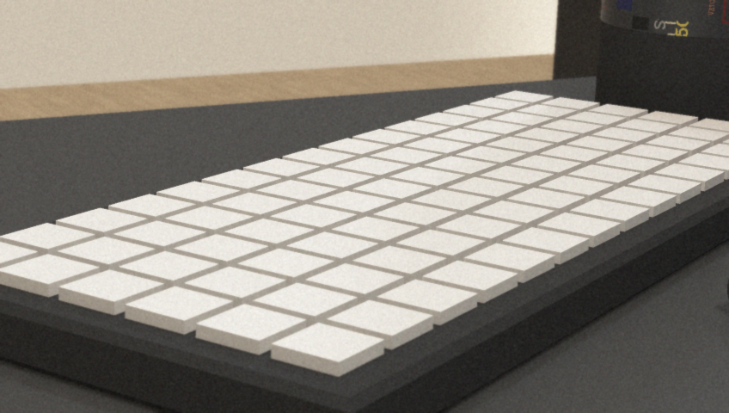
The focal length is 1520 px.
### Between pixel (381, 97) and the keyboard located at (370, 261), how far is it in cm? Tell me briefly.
It's about 29.7cm.

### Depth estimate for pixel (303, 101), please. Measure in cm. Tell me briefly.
About 63.1cm.

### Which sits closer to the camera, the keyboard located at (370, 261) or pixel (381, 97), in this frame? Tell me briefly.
The keyboard located at (370, 261).

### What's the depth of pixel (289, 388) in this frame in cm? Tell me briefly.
I'd estimate 28.6cm.

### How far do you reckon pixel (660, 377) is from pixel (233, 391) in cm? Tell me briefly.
Best guess: 10.0cm.

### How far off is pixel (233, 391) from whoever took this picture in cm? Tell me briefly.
About 29.2cm.

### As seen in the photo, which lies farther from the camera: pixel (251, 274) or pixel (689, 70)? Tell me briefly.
Probably pixel (689, 70).

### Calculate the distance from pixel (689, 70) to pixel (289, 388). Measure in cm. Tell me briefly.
Estimated: 32.9cm.

